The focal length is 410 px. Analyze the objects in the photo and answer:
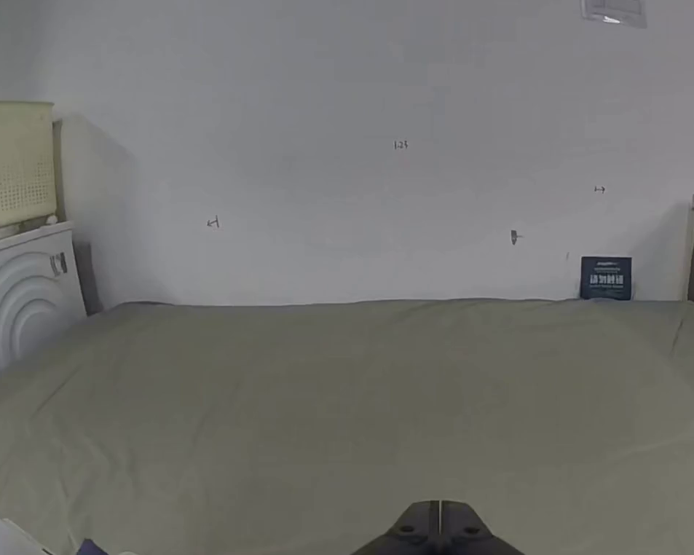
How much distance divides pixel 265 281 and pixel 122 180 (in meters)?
0.70

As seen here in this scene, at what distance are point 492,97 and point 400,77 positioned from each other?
0.909 feet

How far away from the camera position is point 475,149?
1.15 m

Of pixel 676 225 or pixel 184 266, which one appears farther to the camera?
pixel 184 266

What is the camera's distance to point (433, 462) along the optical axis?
1.552 ft

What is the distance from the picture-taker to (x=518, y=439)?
491 millimetres

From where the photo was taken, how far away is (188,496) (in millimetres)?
452

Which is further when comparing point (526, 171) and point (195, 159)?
point (195, 159)

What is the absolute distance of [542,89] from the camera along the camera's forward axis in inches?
41.90

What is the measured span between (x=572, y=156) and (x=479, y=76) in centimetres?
36.6

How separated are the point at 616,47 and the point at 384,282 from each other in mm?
1057

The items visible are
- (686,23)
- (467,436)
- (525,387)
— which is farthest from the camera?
(686,23)

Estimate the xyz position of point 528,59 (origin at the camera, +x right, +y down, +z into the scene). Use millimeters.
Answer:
(498, -670, 1054)

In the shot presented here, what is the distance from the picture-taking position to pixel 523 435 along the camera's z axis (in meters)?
0.50

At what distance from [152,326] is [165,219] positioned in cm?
43.5

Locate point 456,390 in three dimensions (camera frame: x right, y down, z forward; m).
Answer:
(0.177, 0.185, 0.643)

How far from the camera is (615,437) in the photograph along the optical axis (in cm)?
44.7

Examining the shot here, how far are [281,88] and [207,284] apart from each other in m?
0.69

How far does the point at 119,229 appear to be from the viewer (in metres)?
1.48

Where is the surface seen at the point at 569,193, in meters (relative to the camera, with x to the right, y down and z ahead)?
(0.655, -0.271, 1.109)

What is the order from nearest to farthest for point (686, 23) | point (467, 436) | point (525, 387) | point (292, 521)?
point (292, 521)
point (467, 436)
point (525, 387)
point (686, 23)

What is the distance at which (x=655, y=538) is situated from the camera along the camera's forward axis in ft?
0.91

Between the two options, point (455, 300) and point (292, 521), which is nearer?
point (292, 521)
